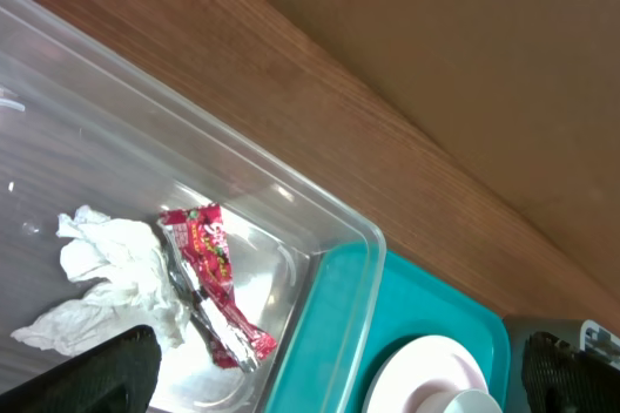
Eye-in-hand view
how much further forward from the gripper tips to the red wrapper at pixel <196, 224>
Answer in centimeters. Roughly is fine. 19
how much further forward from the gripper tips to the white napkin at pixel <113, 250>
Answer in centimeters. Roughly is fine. 16
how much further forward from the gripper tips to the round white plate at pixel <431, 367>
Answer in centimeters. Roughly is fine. 23
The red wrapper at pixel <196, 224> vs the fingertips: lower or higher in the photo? Higher.
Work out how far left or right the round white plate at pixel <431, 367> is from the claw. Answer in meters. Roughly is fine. 0.10 to the right
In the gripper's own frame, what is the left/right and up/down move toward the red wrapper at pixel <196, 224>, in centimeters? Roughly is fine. 11 to the left and 7 down
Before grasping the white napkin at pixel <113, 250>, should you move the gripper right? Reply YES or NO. NO.
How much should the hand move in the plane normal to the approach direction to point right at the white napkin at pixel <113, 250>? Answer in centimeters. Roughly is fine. 16 to the left and 7 down
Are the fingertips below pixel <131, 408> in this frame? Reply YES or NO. NO.
